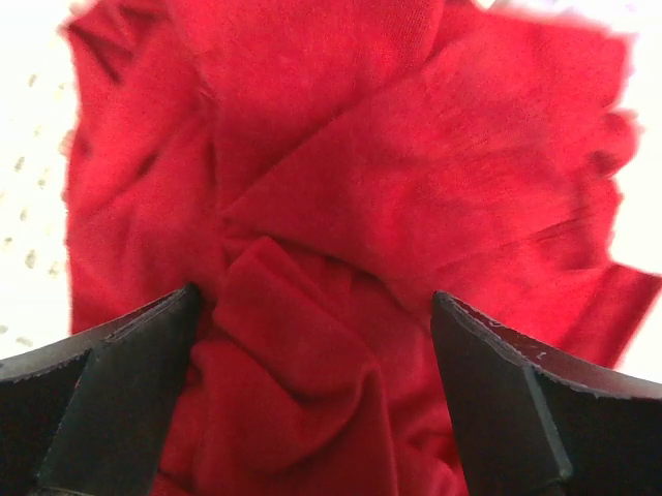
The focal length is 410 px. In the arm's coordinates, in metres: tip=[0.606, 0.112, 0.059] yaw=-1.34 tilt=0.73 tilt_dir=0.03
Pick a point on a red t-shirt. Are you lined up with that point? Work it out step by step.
Red t-shirt: pixel (341, 186)
Where the gripper would land if it went straight down: (313, 298)
Gap right in the image ≈ 0.009 m
Gap up in the image ≈ 0.041 m
Image right, in the arm's axes = (cos(yaw), sin(yaw)) = (cos(-1.34), sin(-1.34)) = (0.229, -0.973)
Image up, in the arm's axes = (-sin(yaw), cos(yaw)) = (0.973, 0.229)
Move = gap right × image right + gap up × image up = 0.009 × (0.229, -0.973) + 0.041 × (0.973, 0.229) = (0.042, 0.001) m
Target = tip + move = (0.606, 0.112) + (0.042, 0.001) = (0.648, 0.113) m
Distance to move = √(0.042² + 0.001²) = 0.042 m
Lined up (within 0.02 m)? 0.042 ≥ 0.02, so no
